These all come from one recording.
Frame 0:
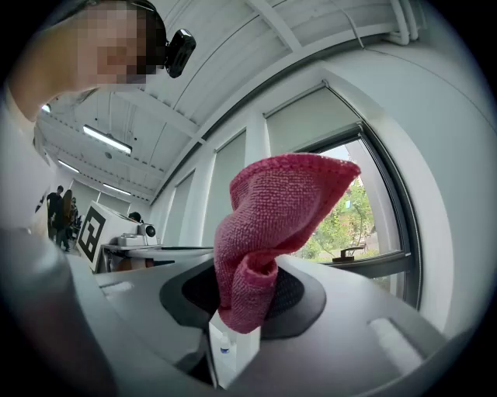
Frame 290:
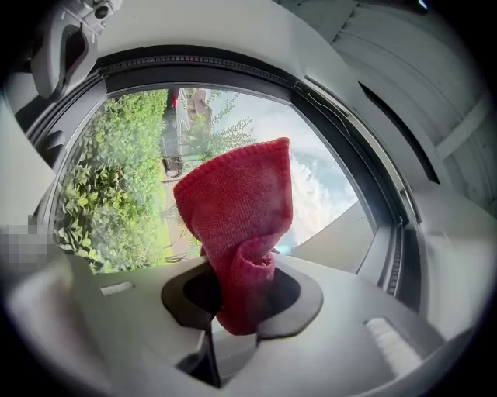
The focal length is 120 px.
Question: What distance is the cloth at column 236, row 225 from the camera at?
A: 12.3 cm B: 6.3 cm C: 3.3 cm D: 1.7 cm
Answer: B: 6.3 cm

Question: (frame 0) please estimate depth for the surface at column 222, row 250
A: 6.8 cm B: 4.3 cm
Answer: A: 6.8 cm

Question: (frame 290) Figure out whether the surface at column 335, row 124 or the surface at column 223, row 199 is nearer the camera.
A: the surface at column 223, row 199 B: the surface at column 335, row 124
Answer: A: the surface at column 223, row 199

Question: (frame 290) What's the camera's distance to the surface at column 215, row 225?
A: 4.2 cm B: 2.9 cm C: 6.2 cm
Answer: C: 6.2 cm

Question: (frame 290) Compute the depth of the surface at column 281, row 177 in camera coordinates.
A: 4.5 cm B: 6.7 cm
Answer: B: 6.7 cm

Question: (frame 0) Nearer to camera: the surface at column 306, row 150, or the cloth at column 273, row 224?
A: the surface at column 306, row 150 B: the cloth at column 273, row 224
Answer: B: the cloth at column 273, row 224

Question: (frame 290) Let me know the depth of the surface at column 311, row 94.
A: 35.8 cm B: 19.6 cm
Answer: A: 35.8 cm

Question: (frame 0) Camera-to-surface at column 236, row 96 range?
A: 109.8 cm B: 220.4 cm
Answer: A: 109.8 cm

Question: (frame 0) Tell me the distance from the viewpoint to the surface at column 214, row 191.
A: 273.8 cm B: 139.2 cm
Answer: B: 139.2 cm

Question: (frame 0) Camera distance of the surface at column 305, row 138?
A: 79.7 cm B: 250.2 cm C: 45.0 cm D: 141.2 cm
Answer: A: 79.7 cm

